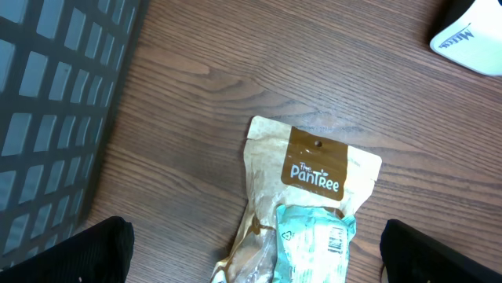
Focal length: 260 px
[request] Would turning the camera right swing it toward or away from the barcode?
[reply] toward
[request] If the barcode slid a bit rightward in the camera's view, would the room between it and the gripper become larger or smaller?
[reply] larger
